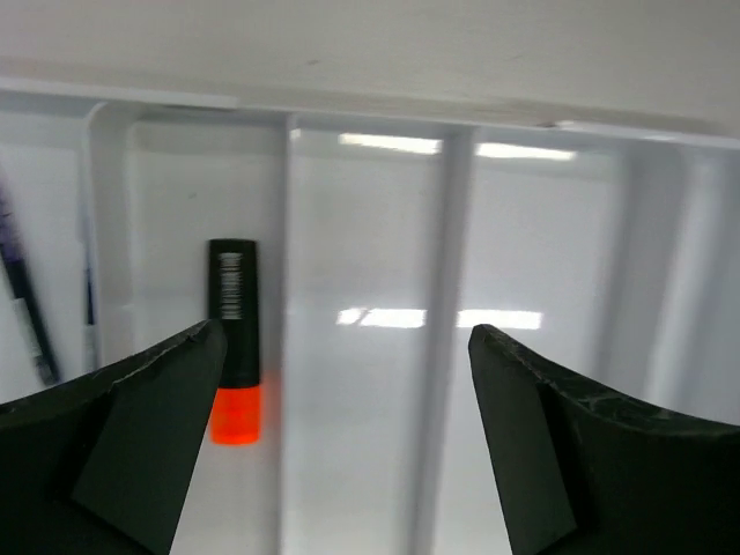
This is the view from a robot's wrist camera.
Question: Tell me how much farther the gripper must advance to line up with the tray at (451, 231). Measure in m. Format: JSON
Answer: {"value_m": 0.10}

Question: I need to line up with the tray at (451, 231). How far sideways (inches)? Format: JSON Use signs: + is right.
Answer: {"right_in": 2}

